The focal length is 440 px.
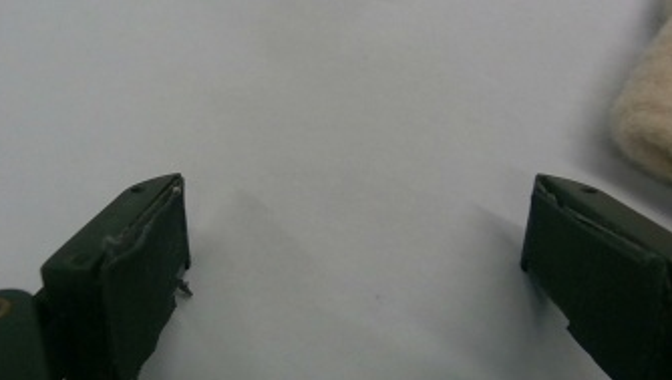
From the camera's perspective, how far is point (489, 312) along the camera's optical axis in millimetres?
105

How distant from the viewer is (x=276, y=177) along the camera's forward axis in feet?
0.383

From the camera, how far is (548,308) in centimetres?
10.3

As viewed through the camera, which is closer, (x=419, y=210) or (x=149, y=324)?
(x=149, y=324)

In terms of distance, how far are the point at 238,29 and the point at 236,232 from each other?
0.070m

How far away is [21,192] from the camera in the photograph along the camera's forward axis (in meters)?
0.112

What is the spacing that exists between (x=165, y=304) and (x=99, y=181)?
53 millimetres

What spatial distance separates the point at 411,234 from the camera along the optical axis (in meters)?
0.112

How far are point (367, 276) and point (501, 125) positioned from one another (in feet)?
0.196

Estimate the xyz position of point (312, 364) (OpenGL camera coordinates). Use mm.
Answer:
(-5, -39, -98)

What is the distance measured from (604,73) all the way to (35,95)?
6.83 inches

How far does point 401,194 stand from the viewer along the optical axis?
0.382ft

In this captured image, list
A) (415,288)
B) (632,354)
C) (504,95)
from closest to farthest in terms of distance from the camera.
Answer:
(632,354) < (415,288) < (504,95)

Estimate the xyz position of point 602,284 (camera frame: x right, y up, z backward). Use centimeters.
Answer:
(4.3, -1.5, -7.2)

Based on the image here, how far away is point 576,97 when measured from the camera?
5.21 inches

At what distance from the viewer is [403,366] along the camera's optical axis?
0.323 feet

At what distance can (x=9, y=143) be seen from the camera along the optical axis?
118 mm

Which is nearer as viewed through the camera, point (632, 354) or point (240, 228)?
point (632, 354)

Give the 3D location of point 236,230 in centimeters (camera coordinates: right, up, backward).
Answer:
(-2.5, -1.0, -11.0)

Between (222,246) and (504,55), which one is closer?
(222,246)

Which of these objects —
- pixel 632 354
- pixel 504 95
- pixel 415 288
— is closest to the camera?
pixel 632 354

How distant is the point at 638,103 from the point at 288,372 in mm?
111

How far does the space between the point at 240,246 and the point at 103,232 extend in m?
0.046
